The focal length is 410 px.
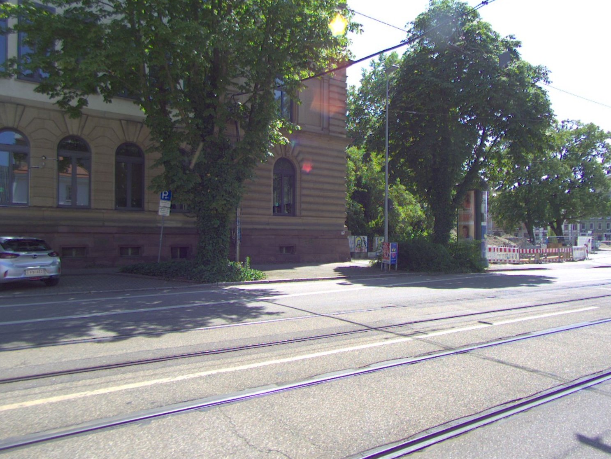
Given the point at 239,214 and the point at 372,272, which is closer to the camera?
the point at 372,272

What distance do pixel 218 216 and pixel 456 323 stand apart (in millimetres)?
8877

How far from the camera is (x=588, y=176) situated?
218ft

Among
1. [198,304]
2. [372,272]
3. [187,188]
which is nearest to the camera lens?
[198,304]

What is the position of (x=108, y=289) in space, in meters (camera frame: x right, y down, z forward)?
(-5.67, 1.67, 11.34)

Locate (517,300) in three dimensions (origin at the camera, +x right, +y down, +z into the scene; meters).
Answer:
(5.17, 1.68, 10.13)

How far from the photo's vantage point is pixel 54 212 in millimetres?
16083

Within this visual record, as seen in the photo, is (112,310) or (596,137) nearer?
(112,310)

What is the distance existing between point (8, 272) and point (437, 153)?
59.1 feet

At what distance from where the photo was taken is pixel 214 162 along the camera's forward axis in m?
13.7

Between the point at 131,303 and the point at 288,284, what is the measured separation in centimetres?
528

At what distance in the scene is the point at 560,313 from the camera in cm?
838

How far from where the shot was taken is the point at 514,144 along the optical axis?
17861mm

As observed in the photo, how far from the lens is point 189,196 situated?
44.0ft

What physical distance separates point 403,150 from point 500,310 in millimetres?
12899

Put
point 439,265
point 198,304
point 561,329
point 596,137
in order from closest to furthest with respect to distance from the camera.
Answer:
point 561,329 < point 198,304 < point 439,265 < point 596,137

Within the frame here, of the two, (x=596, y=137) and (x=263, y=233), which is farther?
(x=596, y=137)

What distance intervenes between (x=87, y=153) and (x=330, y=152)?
12.7 metres

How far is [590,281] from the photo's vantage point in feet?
49.1

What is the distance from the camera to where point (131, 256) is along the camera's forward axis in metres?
17.8

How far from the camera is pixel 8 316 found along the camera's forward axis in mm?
7697

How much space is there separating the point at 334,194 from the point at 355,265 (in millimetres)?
4973

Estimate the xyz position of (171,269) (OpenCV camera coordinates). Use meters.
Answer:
(-4.63, 1.33, 13.74)
